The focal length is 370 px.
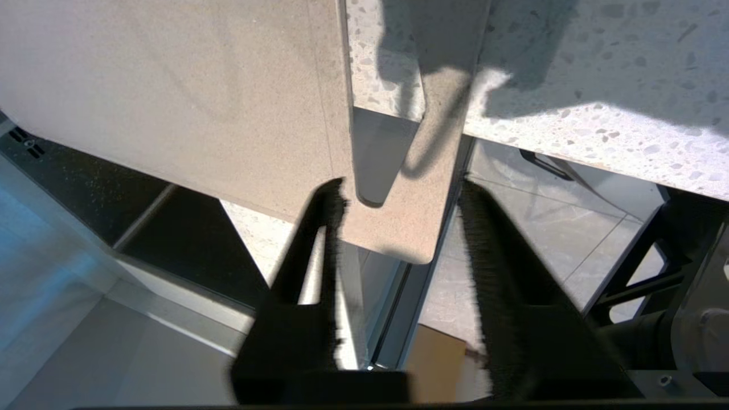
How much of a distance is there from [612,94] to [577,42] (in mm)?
22

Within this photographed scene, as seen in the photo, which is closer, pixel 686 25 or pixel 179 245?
pixel 686 25

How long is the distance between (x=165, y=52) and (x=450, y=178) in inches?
5.95

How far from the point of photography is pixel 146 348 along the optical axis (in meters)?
0.79

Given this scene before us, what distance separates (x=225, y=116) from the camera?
0.660 ft

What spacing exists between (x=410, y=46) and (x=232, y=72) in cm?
9.0

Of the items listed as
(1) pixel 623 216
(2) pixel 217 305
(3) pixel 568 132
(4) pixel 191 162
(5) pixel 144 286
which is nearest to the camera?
(3) pixel 568 132

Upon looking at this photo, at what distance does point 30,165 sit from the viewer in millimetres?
530

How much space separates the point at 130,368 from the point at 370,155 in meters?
0.85

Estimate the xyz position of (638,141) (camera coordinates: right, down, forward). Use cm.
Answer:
(9.3, -2.2, 12.5)

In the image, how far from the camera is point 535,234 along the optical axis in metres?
1.58

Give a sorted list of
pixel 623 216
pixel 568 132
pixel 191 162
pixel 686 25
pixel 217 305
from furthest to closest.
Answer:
1. pixel 623 216
2. pixel 217 305
3. pixel 191 162
4. pixel 568 132
5. pixel 686 25

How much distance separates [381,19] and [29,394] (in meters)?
1.03

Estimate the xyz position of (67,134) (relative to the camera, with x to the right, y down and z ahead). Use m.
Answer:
(-0.245, -0.058, 0.299)

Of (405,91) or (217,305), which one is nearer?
(405,91)

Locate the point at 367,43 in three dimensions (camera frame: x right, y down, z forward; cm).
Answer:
(0.1, -6.0, 13.6)

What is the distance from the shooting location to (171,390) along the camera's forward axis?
2.426 ft

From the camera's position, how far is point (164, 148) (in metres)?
0.26

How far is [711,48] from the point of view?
3.84 inches

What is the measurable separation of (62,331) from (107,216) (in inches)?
12.82

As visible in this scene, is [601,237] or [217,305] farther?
[601,237]

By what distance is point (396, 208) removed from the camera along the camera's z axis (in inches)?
8.23

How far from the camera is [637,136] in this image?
0.12 meters
